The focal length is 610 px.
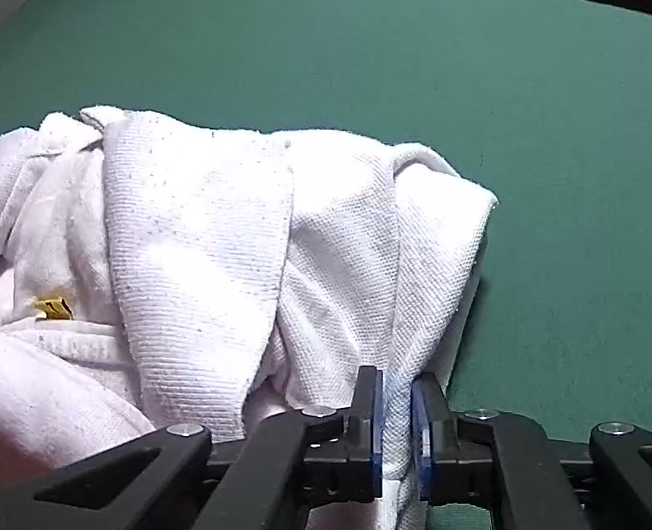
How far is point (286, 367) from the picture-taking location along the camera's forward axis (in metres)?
0.144

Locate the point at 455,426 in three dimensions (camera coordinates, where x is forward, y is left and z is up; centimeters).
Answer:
(10.1, -2.2, -2.8)

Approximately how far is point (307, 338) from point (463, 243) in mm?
44

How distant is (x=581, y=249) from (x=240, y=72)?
0.728 feet

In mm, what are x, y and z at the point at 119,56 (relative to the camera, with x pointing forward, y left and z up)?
(412, 154, 149)

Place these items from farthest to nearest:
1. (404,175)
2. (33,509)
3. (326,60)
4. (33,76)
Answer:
(33,76) > (326,60) > (404,175) > (33,509)

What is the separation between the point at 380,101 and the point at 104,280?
0.160m

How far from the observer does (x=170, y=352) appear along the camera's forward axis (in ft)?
0.466

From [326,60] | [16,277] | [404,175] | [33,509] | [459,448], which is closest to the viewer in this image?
[33,509]

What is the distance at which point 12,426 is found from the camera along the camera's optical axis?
0.138 meters

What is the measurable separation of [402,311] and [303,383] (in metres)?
0.028

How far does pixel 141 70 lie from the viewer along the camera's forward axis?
384 millimetres

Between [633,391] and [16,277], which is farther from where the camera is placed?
[16,277]

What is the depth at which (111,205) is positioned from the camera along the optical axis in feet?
0.582

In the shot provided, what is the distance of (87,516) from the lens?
0.065m

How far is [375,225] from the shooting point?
0.473ft

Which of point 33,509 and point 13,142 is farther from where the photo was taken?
point 13,142

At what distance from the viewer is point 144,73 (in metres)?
0.381

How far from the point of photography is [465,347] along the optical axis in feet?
0.629

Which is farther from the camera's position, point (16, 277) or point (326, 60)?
point (326, 60)

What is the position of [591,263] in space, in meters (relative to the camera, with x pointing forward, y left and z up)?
(0.193, -0.089, 0.000)

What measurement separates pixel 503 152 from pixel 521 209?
0.102 ft

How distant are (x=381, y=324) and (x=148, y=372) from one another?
5.7 centimetres
